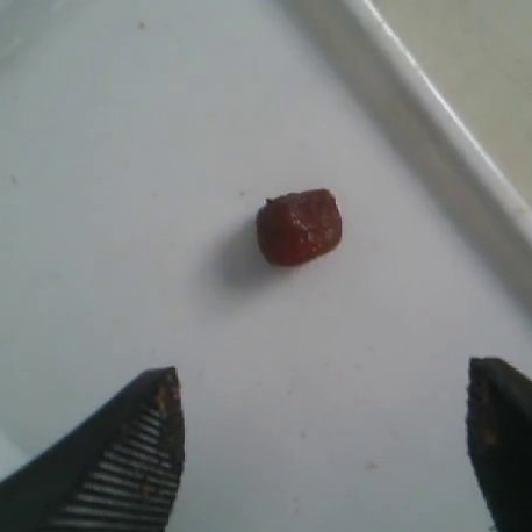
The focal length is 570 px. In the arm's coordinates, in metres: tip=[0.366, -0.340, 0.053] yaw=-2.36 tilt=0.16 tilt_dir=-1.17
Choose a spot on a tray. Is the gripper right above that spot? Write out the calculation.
Tray: pixel (122, 133)
Where the gripper would land: (307, 309)
Gap right in the image ≈ -0.056 m
Gap up in the image ≈ 0.054 m
Image right, in the arm's axes = (cos(yaw), sin(yaw)) = (cos(-2.36), sin(-2.36)) = (-0.710, -0.704)
Image up, in the arm's axes = (-sin(yaw), cos(yaw)) = (0.704, -0.710)
Move = gap right × image right + gap up × image up = -0.056 × (-0.710, -0.704) + 0.054 × (0.704, -0.710) = (0.078, 0.001) m
Goal = tip + move = (0.366, -0.340) + (0.078, 0.001) = (0.444, -0.339) m
Length of the move = √(0.078² + 0.001²) = 0.078 m
Lined up (within 0.02 m)? 0.078 ≥ 0.02, so no
